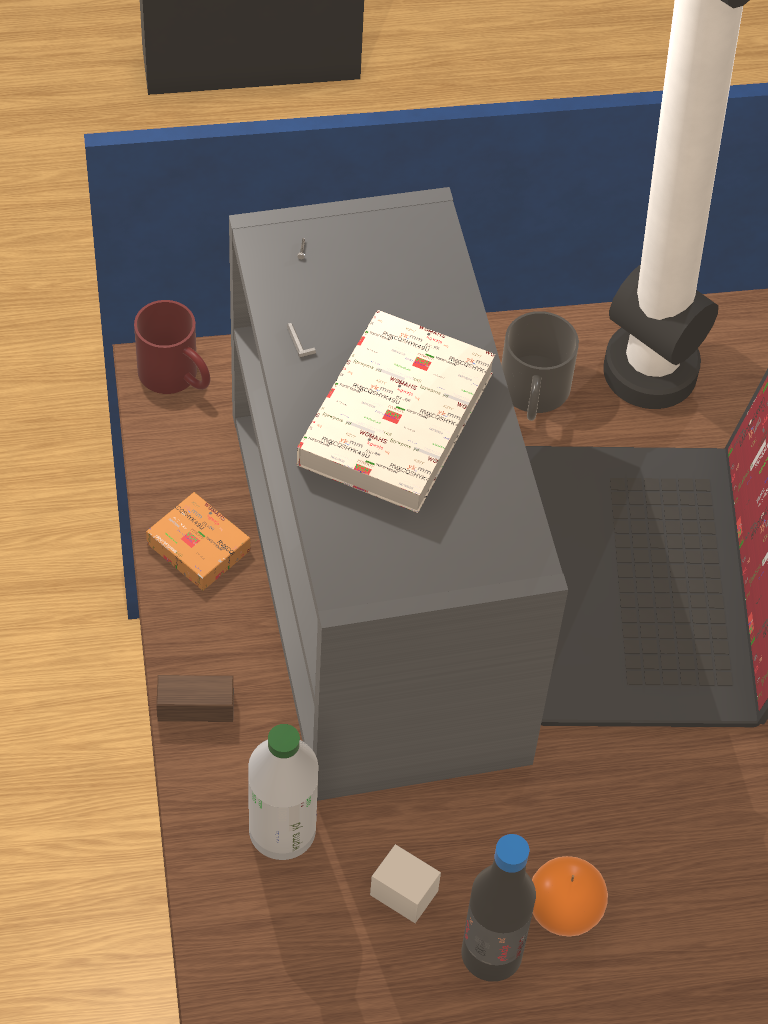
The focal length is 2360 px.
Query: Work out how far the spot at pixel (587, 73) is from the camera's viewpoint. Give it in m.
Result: 4.21 m
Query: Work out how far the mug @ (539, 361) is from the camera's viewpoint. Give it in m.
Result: 2.71 m
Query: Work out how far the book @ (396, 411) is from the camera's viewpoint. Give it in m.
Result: 2.21 m
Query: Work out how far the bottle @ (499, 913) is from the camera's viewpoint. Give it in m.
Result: 2.17 m
